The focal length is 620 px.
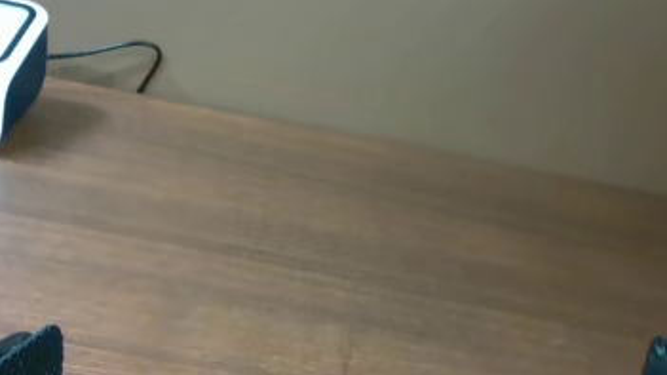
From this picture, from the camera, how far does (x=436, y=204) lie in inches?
21.81

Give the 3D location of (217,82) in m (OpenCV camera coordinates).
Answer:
(-0.117, -0.106, 0.620)

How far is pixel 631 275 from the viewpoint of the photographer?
52.5cm

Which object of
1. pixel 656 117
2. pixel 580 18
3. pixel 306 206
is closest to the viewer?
pixel 306 206

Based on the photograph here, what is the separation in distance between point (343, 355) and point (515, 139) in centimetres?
37.7

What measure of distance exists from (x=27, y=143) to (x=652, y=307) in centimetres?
51.2

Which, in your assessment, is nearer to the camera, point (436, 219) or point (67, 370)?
point (67, 370)

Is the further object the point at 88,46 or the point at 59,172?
the point at 88,46

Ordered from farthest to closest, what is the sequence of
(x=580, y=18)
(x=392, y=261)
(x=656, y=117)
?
(x=656, y=117) > (x=580, y=18) > (x=392, y=261)

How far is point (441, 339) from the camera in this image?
0.402m

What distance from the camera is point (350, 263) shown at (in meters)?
0.449

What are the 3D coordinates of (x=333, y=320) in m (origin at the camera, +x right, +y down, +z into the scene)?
(0.000, 0.082, 0.393)

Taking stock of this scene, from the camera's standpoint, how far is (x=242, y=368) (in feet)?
1.134

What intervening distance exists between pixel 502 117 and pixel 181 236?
0.370 meters

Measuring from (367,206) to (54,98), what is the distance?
30.7 cm

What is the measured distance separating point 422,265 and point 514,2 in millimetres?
287

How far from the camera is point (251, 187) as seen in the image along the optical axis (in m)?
0.511

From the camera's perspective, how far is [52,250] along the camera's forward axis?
15.45 inches

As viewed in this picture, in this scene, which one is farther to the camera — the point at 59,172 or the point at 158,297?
the point at 59,172

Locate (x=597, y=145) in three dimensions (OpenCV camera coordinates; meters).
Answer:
(0.288, -0.046, 0.663)

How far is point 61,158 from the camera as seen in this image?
48.5 centimetres

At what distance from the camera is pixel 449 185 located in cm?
59.4

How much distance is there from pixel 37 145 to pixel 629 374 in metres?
0.467
